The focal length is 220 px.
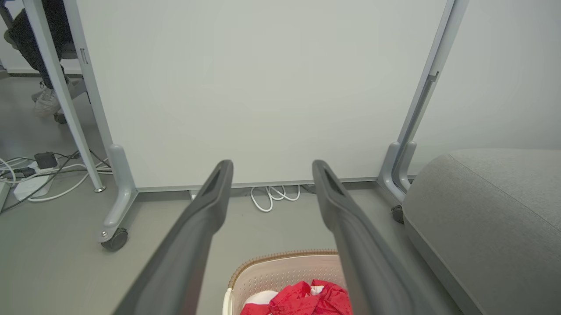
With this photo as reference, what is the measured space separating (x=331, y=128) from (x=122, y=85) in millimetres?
626

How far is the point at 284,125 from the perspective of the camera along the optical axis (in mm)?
691

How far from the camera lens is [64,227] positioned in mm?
638

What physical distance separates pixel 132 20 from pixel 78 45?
0.15 metres

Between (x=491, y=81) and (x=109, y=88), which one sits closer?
(x=109, y=88)

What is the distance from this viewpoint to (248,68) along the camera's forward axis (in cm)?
58.7

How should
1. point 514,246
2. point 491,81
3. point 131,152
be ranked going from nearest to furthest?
point 514,246
point 131,152
point 491,81

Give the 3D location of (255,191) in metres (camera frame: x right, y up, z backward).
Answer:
(-0.097, -0.164, -0.862)

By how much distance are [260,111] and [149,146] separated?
1.164ft

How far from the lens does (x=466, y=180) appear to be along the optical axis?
471 mm

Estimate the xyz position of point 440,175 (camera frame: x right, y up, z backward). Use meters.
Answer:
(0.409, -0.062, -0.533)

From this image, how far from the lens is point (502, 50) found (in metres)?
0.68

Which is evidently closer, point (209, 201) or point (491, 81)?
point (209, 201)

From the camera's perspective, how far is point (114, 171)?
0.65m

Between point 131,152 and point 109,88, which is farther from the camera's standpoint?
point 131,152

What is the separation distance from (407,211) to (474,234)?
202 millimetres

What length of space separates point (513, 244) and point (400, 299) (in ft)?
1.71

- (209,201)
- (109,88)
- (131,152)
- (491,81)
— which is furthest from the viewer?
(491,81)

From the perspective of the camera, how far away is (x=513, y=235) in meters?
0.36

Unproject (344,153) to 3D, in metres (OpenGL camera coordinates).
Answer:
(0.240, -0.010, -0.791)

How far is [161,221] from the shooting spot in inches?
27.37

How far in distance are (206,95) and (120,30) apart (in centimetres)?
24.4

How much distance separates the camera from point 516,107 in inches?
32.21
